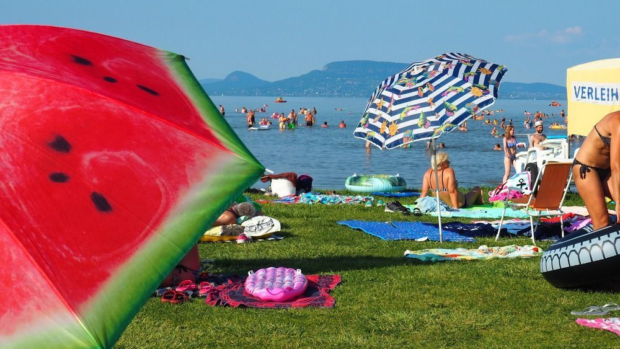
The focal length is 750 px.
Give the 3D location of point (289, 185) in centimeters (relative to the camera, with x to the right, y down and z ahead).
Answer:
(-41, 21, 1490)

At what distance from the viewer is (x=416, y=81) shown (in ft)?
29.7

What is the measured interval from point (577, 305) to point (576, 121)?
876cm

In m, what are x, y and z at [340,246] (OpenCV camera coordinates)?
(0.35, 0.83, 8.65)

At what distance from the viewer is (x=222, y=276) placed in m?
6.90

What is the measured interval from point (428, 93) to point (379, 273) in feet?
8.73

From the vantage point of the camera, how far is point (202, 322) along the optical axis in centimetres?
552

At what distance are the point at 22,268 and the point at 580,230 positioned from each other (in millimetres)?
5178

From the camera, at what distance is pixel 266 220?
31.2 feet

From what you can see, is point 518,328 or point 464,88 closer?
point 518,328

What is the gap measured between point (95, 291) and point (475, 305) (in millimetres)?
3924

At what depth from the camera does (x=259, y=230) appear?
366 inches

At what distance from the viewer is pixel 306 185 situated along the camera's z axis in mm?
15562

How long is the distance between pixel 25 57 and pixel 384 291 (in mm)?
3932

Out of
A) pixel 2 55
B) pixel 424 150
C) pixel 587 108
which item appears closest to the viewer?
pixel 2 55

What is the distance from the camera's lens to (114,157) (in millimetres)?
2986

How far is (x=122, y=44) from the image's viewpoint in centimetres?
393

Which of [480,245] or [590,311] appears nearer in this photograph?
[590,311]

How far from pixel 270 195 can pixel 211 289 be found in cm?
857

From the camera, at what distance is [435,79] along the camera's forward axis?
895cm

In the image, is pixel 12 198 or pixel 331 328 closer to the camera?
pixel 12 198

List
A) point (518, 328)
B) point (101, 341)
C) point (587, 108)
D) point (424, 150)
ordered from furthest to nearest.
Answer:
1. point (424, 150)
2. point (587, 108)
3. point (518, 328)
4. point (101, 341)

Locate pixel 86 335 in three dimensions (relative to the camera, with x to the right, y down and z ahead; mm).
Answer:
(-735, 528, 2467)
